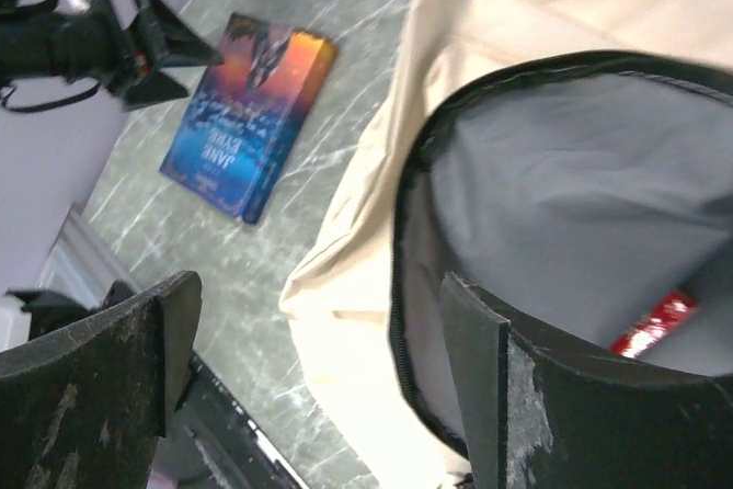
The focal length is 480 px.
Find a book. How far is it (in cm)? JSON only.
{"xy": [253, 99], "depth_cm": 51.5}
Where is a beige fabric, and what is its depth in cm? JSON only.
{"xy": [499, 14], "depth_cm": 28.0}
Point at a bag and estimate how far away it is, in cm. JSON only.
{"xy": [598, 175], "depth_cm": 21.1}
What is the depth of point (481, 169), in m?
0.257
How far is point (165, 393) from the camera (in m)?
0.119
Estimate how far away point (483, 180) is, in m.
0.257
